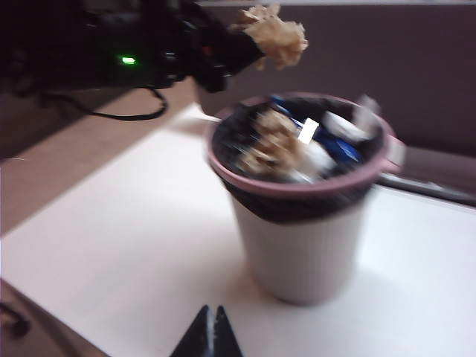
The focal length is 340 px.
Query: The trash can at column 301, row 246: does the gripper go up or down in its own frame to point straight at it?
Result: Down.
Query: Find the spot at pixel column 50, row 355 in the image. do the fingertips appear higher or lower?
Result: Higher.
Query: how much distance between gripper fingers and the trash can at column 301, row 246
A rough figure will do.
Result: Approximately 37 centimeters.
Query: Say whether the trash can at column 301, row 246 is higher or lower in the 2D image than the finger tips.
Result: Higher.
